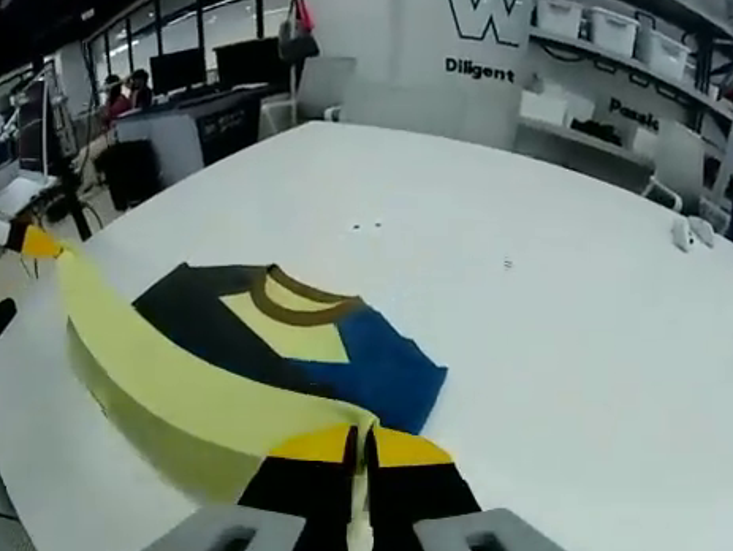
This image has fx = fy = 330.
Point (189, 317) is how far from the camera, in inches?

13.4 in

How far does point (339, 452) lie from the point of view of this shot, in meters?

0.089 m

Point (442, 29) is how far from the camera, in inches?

77.2 in

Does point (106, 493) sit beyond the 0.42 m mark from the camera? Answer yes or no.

no

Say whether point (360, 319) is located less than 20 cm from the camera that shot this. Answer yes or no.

no

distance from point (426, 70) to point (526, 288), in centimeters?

241.0 cm

